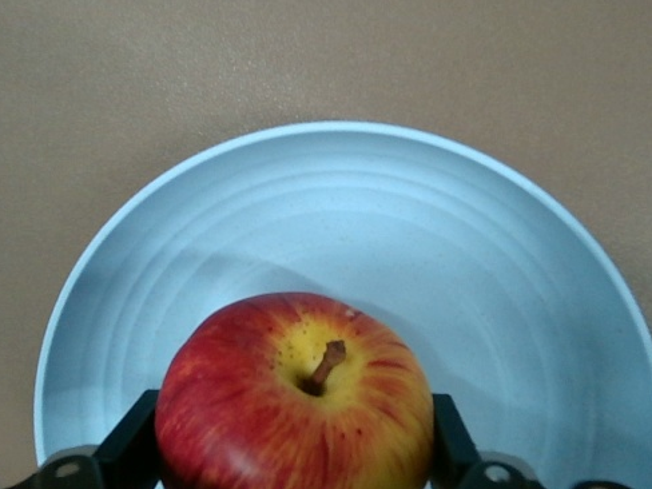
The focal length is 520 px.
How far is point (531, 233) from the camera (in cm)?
16.2
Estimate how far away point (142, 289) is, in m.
0.176
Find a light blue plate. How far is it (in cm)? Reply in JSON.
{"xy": [396, 222], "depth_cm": 17.0}
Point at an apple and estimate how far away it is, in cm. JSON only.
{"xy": [294, 417], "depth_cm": 11.3}
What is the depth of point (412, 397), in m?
0.128
